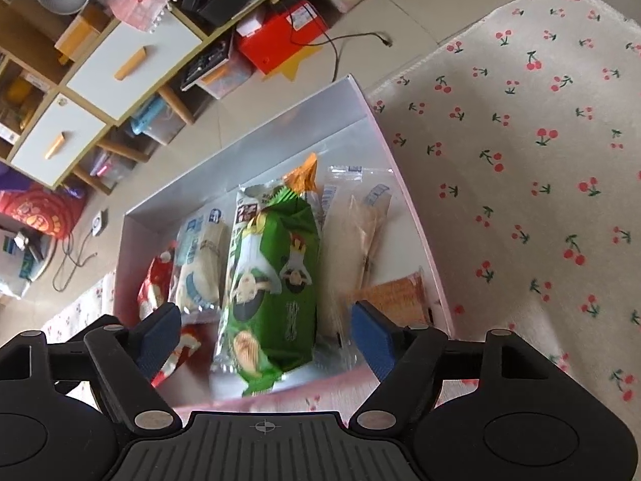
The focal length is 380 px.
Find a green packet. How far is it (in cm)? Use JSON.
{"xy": [269, 312], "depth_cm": 19.1}
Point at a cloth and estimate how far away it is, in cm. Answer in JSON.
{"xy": [532, 133], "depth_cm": 19.4}
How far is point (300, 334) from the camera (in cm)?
19.4
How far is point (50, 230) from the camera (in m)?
1.389
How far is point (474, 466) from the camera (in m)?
0.042
